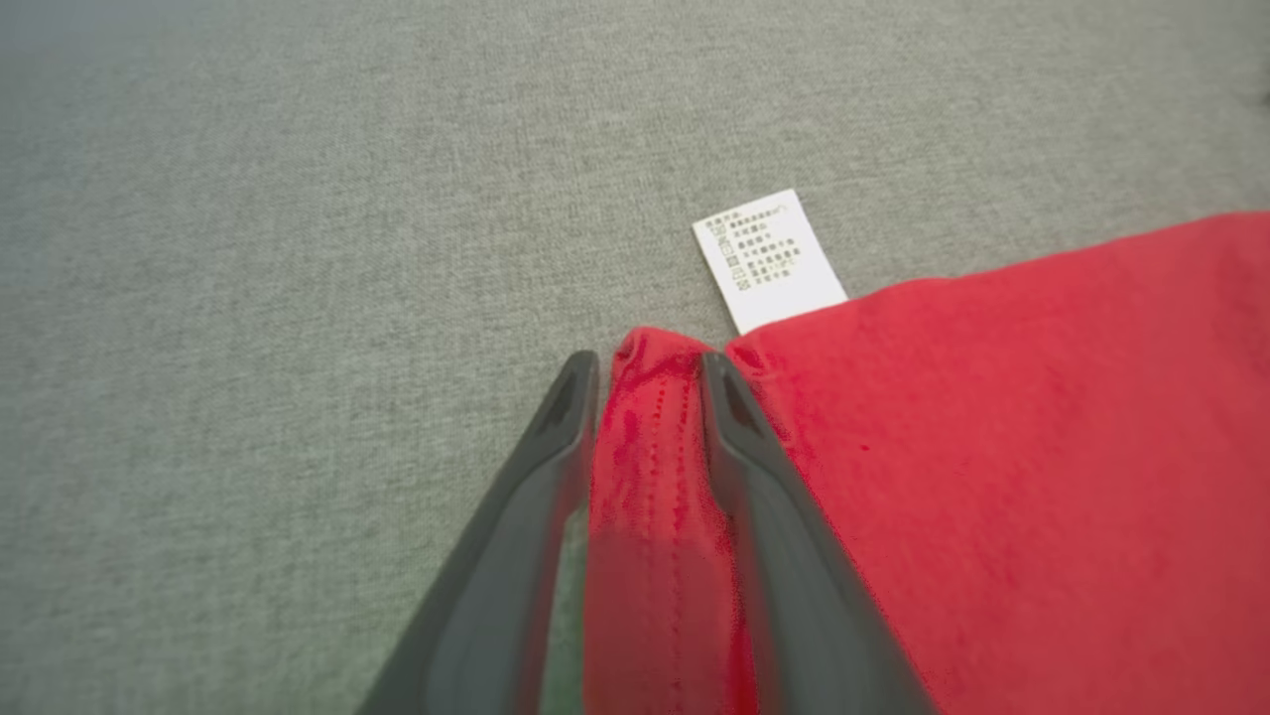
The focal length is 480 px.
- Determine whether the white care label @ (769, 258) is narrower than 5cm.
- Yes.
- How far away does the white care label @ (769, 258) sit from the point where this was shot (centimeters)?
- 11.3cm.
